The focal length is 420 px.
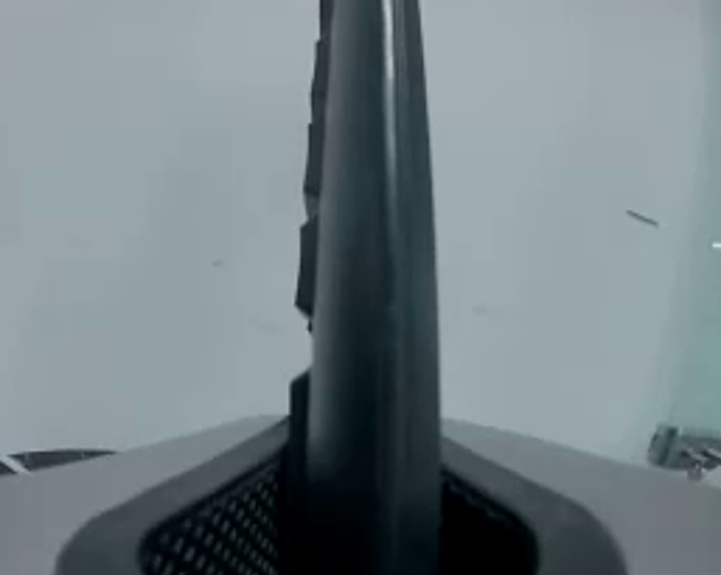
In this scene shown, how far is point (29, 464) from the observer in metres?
0.536

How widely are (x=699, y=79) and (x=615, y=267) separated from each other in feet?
1.728

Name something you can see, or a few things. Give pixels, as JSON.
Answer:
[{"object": "keyboard", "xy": [366, 200]}]

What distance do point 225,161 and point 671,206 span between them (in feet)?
3.062

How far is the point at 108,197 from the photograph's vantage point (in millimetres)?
730

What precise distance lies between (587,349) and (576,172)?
35.3cm

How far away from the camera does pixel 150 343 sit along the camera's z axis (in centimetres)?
75.5

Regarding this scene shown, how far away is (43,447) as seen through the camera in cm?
75.8

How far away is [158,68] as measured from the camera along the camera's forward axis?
71.4cm

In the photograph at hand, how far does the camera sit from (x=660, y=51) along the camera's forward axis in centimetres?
76.8

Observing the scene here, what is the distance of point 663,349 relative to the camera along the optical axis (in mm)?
812

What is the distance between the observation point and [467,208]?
771mm

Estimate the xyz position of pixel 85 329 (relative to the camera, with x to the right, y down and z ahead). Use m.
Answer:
(-0.532, 0.098, 0.746)

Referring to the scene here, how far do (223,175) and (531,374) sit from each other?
0.698 metres

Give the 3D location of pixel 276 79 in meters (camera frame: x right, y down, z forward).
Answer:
(-0.161, -0.393, 0.731)

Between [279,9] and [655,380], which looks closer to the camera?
[279,9]
